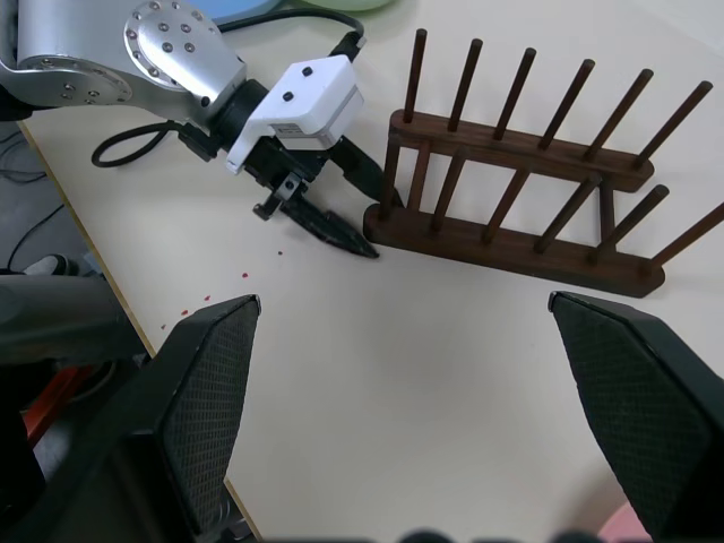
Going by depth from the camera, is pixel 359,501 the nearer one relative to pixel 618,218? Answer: yes
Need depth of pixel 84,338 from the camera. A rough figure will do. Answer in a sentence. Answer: The photo places pixel 84,338 at a depth of 58 centimeters.
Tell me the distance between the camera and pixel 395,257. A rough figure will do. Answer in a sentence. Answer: The depth of pixel 395,257 is 31 centimeters.
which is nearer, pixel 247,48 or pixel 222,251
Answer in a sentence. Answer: Looking at pixel 247,48 and pixel 222,251, what sits nearer the lens is pixel 222,251.
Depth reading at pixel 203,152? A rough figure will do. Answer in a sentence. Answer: Looking through the camera, pixel 203,152 is about 28 centimeters away.
